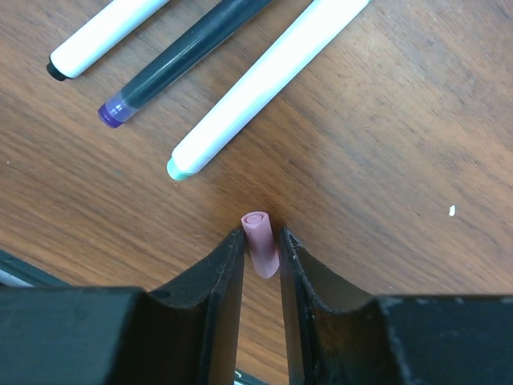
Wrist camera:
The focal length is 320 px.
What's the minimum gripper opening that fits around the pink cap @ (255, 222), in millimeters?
Somewhere near 11 mm.
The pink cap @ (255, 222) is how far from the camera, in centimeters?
13.9 cm or so.
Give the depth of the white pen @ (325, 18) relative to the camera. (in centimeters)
Somewhere near 10.0 cm.
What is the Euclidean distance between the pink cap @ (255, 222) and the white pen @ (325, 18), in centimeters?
That's roughly 8.2 cm.
